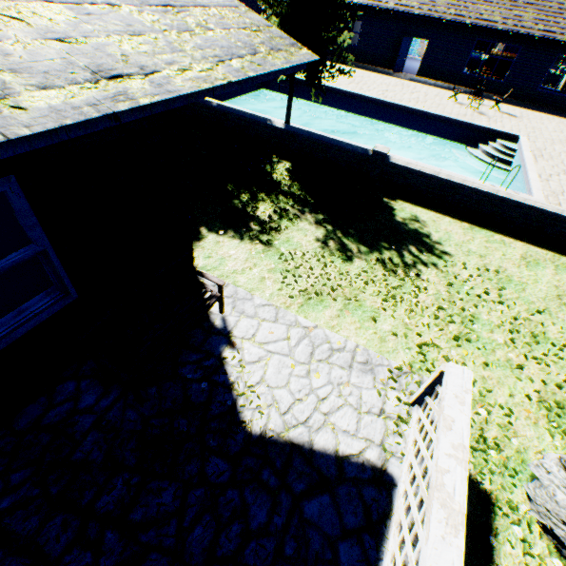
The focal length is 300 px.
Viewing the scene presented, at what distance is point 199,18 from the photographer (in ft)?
8.85

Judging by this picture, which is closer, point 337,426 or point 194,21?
point 194,21

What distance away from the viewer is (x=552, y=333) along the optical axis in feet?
18.3

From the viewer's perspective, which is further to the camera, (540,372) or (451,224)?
(451,224)

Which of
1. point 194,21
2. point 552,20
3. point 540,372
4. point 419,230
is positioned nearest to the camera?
point 194,21

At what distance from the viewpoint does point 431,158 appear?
15.7m

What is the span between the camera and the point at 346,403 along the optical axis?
13.9ft

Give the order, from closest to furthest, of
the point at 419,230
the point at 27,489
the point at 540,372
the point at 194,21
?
the point at 194,21 → the point at 27,489 → the point at 540,372 → the point at 419,230

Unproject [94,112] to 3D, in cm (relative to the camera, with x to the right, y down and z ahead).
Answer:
(-92, -84, 150)

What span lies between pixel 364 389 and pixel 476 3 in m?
28.0

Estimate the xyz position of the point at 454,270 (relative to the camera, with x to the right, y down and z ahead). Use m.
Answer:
(3.77, -0.27, 6.59)

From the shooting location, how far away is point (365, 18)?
72.7 feet

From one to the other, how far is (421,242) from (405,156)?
35.1ft

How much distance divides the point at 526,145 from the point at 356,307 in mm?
14395

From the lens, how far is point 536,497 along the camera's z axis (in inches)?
139

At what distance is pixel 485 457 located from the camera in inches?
155

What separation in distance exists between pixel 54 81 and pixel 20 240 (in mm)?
5686

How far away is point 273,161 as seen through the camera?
9.44m

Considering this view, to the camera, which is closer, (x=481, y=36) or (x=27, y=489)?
(x=27, y=489)

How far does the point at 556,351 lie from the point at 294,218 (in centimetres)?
569

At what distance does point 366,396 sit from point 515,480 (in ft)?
6.50

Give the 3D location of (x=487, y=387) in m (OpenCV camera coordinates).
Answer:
(3.16, 1.61, 4.65)

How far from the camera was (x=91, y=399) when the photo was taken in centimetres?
394
